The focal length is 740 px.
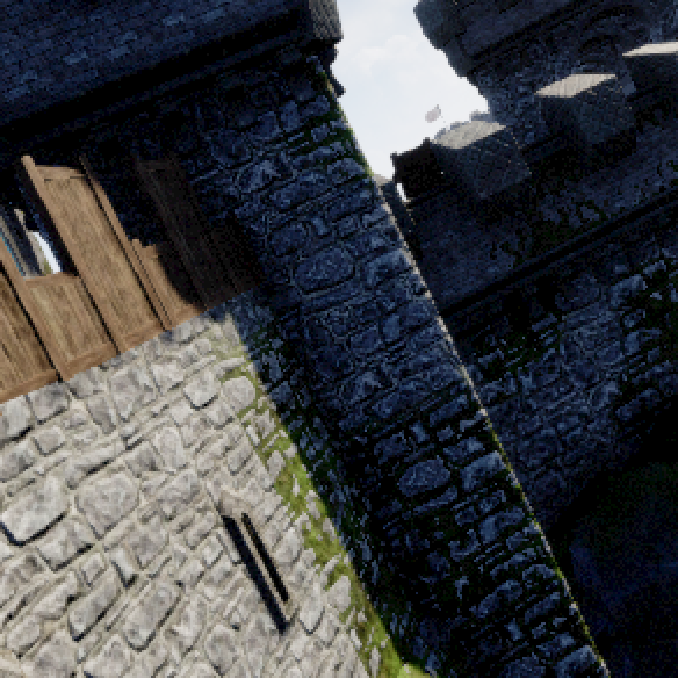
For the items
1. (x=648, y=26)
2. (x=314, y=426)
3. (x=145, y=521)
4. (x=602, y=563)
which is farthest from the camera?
(x=648, y=26)

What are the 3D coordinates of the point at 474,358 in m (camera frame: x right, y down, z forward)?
(3.26, 0.41, 17.70)

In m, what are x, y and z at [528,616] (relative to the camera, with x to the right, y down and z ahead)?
(3.16, 4.56, 12.57)

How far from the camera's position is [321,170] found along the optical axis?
38.0ft

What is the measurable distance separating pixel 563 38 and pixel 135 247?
75.1 feet

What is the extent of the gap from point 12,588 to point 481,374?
1343 centimetres

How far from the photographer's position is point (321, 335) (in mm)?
11692

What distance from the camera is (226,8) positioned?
1072 centimetres

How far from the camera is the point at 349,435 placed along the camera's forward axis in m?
11.8

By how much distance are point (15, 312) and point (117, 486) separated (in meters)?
1.84

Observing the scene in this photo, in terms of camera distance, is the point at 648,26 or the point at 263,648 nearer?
the point at 263,648

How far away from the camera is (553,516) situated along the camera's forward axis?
18266 millimetres

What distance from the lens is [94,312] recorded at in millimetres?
7650

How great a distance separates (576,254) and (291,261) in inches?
352

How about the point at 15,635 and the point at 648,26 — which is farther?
the point at 648,26

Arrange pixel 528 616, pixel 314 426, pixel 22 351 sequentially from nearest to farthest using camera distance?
pixel 22 351 < pixel 314 426 < pixel 528 616

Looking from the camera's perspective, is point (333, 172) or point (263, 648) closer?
point (263, 648)

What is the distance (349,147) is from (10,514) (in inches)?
304

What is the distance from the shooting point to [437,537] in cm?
1220

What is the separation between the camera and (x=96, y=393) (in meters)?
7.26

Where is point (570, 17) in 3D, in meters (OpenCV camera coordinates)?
(8.30, -11.59, 25.74)

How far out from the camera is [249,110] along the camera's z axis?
11192mm

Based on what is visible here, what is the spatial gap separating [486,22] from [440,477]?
2026cm
